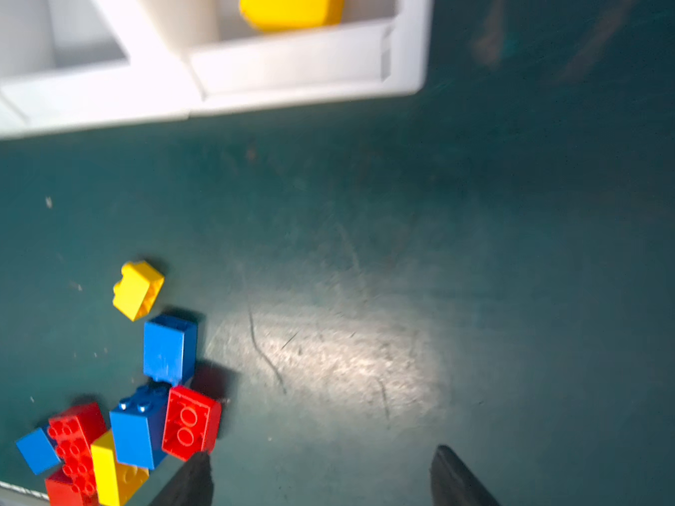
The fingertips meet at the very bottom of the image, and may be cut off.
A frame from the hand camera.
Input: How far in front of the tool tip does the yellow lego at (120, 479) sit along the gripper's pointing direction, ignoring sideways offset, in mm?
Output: 102 millimeters
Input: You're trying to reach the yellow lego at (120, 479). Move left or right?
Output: left
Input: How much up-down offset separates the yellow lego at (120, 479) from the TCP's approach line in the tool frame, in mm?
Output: down by 152 millimeters
